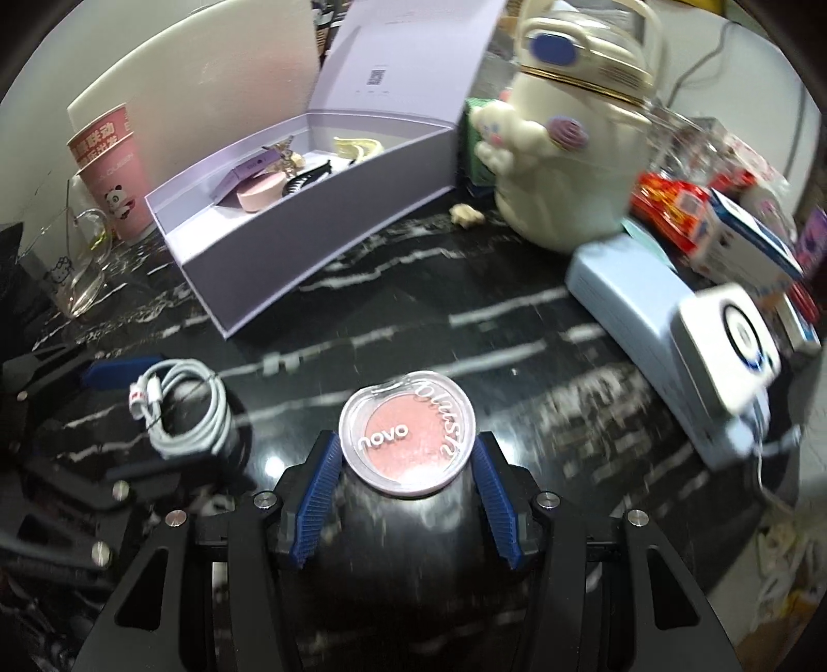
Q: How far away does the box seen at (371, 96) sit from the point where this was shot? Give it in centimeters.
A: 24.1 cm.
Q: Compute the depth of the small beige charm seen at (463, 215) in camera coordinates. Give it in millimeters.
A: 210 mm.
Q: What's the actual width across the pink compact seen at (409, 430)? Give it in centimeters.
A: 5.5 cm.
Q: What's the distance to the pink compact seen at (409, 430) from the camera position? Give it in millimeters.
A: 126 mm.
